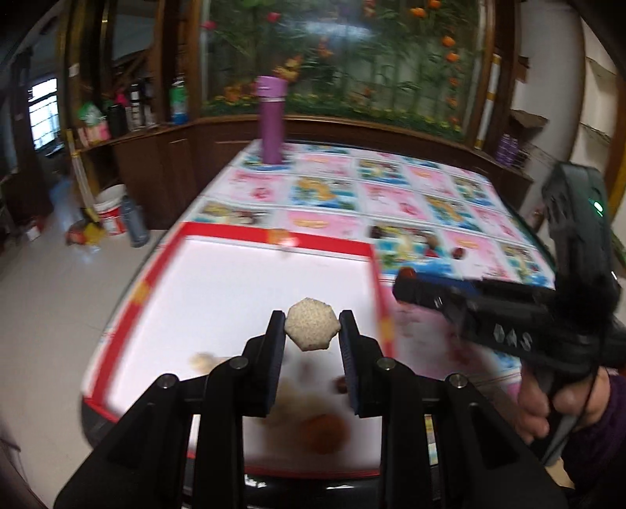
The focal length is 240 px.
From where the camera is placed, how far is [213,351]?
202 mm

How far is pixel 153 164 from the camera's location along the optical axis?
117.4 centimetres

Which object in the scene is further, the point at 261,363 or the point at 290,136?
the point at 290,136

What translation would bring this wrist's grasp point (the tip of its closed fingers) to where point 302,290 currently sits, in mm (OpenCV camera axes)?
(-9, 1, 141)

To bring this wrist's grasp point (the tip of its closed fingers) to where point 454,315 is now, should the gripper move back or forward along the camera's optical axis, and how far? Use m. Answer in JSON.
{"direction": "back", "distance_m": 0.019}

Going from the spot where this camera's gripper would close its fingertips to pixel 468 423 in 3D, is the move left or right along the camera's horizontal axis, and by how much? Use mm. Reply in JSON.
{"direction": "right", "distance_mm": 43}

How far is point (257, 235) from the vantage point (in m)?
0.31

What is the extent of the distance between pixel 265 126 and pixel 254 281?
0.41 metres

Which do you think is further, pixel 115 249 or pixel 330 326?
pixel 115 249

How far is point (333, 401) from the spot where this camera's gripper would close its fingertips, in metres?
0.10

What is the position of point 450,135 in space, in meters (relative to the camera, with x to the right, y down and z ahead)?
(0.909, -0.796, 1.216)

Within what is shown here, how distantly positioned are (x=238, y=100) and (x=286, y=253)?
1.30 metres

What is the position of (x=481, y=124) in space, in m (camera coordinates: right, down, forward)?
(1.210, -0.946, 1.179)

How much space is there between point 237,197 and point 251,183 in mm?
67

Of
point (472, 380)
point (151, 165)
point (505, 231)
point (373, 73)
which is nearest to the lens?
point (472, 380)

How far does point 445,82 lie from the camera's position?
40.32 inches

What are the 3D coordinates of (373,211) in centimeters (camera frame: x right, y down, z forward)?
(11.5, -8.5, 42.3)

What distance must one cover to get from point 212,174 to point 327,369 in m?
1.51

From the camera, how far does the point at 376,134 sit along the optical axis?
3.967ft

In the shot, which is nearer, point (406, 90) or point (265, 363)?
point (265, 363)

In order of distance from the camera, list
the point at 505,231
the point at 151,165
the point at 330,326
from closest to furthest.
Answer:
1. the point at 330,326
2. the point at 505,231
3. the point at 151,165

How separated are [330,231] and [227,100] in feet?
4.26

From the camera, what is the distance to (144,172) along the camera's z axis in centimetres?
120.8

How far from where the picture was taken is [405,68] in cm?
101.5

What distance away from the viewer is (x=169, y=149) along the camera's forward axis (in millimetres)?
1165

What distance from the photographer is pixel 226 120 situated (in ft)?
3.78

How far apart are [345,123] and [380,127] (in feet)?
0.68
